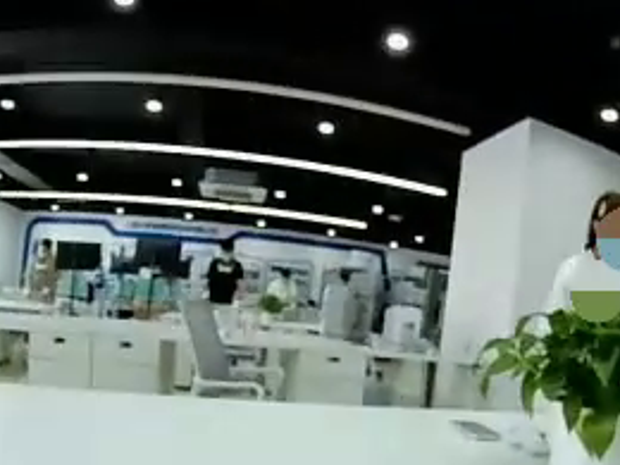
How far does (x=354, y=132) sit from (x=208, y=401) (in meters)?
3.949

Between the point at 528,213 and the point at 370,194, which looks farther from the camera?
the point at 370,194

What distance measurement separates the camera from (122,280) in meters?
5.213

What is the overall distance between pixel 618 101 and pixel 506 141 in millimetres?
869

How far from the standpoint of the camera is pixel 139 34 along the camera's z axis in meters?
3.227

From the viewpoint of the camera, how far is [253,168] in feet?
18.276

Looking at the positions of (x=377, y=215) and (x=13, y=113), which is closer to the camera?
(x=13, y=113)

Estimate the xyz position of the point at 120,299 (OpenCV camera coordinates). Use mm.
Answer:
(-2065, 619, 5173)

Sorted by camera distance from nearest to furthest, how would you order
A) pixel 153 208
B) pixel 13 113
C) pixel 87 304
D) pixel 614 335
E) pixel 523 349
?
pixel 614 335 < pixel 523 349 < pixel 13 113 < pixel 87 304 < pixel 153 208

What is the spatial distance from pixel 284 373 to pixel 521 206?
6.007 ft

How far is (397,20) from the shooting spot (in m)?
2.860

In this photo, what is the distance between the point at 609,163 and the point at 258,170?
3591mm

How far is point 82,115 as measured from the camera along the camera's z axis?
4.560m

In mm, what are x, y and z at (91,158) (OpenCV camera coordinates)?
(-2590, -1006, 5602)

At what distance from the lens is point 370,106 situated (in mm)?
3941

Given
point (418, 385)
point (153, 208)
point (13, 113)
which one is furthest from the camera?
point (153, 208)

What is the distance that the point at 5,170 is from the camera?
539.1 cm

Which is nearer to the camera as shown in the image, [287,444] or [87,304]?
[287,444]

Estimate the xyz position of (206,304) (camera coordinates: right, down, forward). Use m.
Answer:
(-0.497, 0.324, 2.355)

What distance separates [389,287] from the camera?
5.127 meters

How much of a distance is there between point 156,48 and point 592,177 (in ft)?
10.515

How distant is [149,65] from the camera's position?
11.930ft

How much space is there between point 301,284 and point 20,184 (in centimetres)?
395.9
